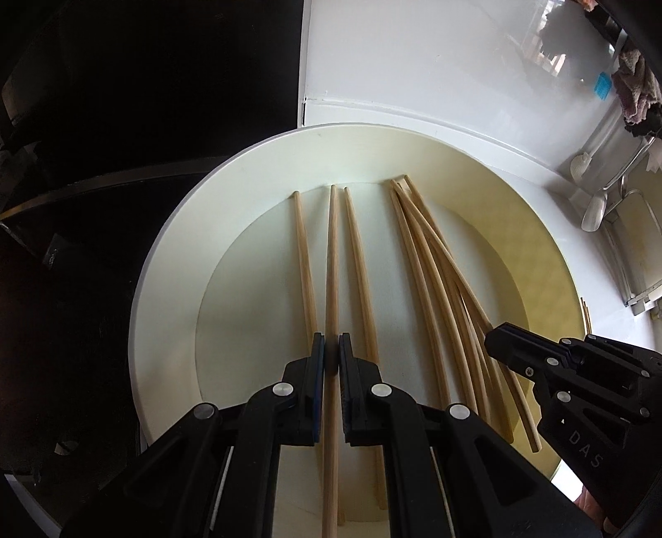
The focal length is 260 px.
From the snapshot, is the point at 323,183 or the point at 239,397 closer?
the point at 239,397

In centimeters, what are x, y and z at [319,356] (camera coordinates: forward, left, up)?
(10.2, 0.5, -3.3)

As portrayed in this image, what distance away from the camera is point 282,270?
0.550 feet

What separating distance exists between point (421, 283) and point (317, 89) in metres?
0.246

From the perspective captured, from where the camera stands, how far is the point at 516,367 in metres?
0.099

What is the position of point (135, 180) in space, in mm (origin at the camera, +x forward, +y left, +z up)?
(222, 236, 116)

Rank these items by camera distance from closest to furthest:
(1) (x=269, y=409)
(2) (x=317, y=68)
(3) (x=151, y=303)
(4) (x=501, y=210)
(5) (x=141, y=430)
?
(1) (x=269, y=409) → (3) (x=151, y=303) → (5) (x=141, y=430) → (4) (x=501, y=210) → (2) (x=317, y=68)

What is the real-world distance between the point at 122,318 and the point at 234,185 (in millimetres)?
146

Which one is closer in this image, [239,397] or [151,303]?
[151,303]

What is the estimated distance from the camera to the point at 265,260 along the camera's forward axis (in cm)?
16.9

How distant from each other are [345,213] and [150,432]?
0.613 feet

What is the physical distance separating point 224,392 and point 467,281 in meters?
0.190

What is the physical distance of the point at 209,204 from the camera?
0.444 ft

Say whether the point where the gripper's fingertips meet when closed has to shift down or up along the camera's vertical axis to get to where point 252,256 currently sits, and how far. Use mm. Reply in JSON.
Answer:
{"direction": "up", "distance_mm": 49}

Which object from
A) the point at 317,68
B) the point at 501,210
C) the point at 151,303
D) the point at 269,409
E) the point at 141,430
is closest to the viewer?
the point at 269,409

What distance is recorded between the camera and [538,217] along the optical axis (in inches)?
5.89

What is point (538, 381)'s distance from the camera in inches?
3.31

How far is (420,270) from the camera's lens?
175 mm

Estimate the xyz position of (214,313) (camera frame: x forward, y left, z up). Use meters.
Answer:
(0.150, 0.074, -0.023)

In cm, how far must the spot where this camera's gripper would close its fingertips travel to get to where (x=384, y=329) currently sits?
4.5

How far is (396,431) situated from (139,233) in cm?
25.7

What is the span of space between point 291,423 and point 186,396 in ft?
0.277

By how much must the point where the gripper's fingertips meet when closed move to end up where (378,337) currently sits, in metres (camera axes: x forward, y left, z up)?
(0.025, -0.030, -0.003)

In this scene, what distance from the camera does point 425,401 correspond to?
0.139m

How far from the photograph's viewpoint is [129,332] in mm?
86

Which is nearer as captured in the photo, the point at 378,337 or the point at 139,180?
the point at 378,337

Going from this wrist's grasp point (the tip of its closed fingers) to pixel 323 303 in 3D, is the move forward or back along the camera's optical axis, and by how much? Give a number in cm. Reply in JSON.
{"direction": "forward", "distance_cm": 3.1}
